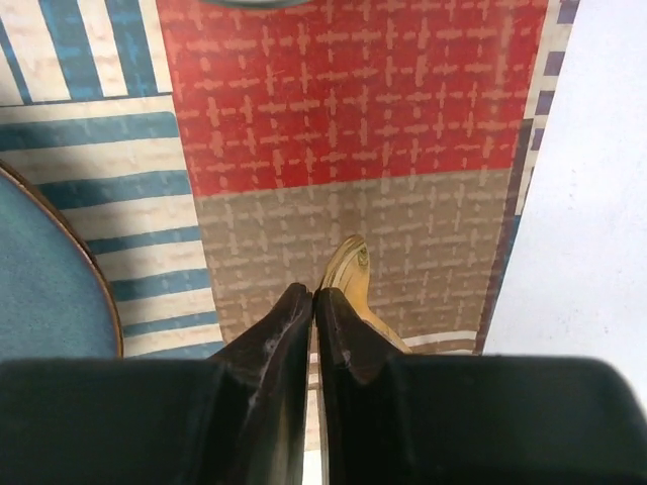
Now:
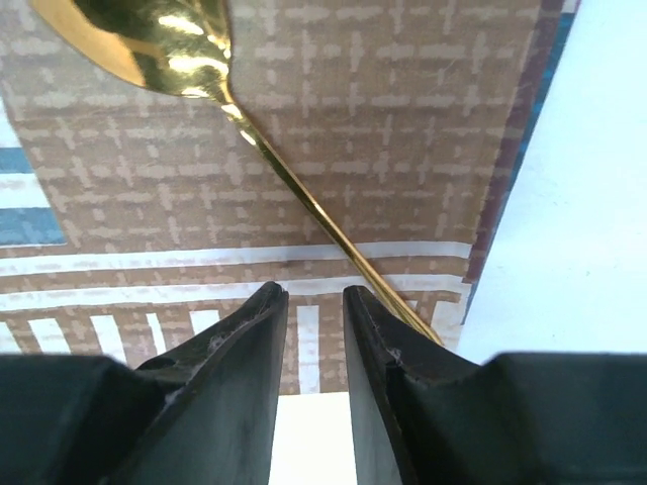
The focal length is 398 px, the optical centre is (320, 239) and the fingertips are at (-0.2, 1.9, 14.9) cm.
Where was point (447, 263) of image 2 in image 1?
[462, 343]
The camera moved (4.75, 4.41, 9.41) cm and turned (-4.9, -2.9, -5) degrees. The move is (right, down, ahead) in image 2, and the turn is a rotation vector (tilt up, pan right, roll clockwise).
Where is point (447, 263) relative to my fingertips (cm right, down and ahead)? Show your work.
Match in image 1: (462, 343)
Lens distortion: small
With the camera's turn undone = (462, 343) rotated by (4.9, 2.9, 5) degrees = (474, 322)
Shift in y = 322 - 263 = 59 px
Pixels from centre = 322 - 239 = 83 px
Depth = (focal length * move down - pixels from centre * move ahead) / shift = (398 * 4.41 - 83 * 9.41) / 59 = (1755.18 - 781.03) / 59 = 974.15 / 59 = 16.5 cm
Right of the camera = (x - centre x) * depth / focal length = (447 - 320) * 16.5 / 398 = 5.3 cm
Down from the camera = (y - centre y) * depth / focal length = (263 - 239) * 16.5 / 398 = 1.0 cm
From the fingertips = (right, down, depth) - fingertips = (5.3, 1.0, 16.5) - (-0.2, 1.9, 14.9) = (5.5, -0.9, 1.6) cm
Between the fingers? no
